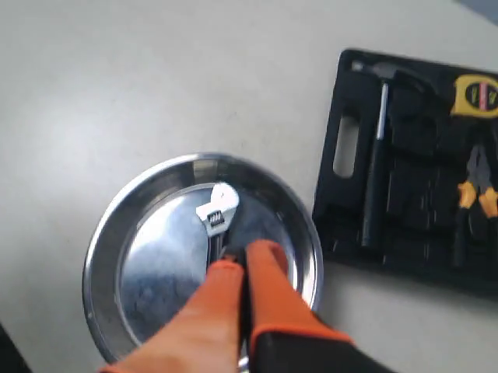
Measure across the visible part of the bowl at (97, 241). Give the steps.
Actual size ≈ 23.6 cm
Edge pixels: (82, 275), (309, 217)
Size in pixels = √((309 - 82)² + (275 - 217)²) = 234 px
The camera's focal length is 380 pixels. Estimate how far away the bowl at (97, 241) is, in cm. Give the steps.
Distance = focal length · actual size / size in pixels = 380 · 23.6 / 234 = 38.3 cm
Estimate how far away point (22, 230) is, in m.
0.447
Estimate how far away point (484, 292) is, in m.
0.387
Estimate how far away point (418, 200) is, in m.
0.430
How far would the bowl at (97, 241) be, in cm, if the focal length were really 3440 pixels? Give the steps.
Distance = focal length · actual size / size in pixels = 3440 · 23.6 / 234 = 346.9 cm
